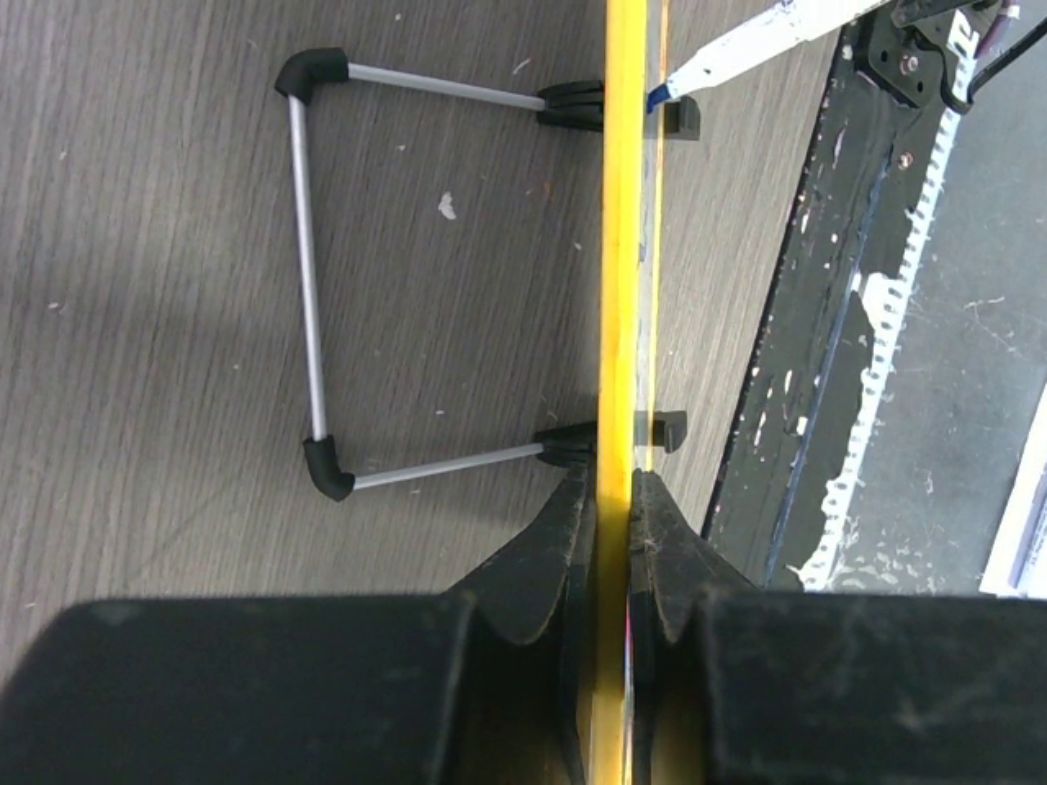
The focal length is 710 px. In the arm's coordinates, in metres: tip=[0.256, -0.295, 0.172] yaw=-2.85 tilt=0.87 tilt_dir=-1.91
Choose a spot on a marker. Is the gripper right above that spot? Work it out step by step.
Marker: at (751, 36)
Spot straight below the gripper: (380, 373)
Error right in the picture ~ 0.030 m
Error up in the picture ~ 0.090 m
Picture right, in the arm's axes = (cos(yaw), sin(yaw)) = (cos(-2.85), sin(-2.85)) = (-0.958, -0.287)
Picture up, in the arm's axes = (-sin(yaw), cos(yaw)) = (0.287, -0.958)
Move = error right * picture right + error up * picture up = 0.030 * (-0.958, -0.287) + 0.090 * (0.287, -0.958) = (-0.003, -0.095) m
Target = tip + move = (0.256, -0.295) + (-0.003, -0.095) = (0.253, -0.390) m
Length of the move = sqrt((-0.003)**2 + (-0.095)**2) = 0.095 m
Lined up (within 0.02 m)? 0.095 >= 0.02, so no
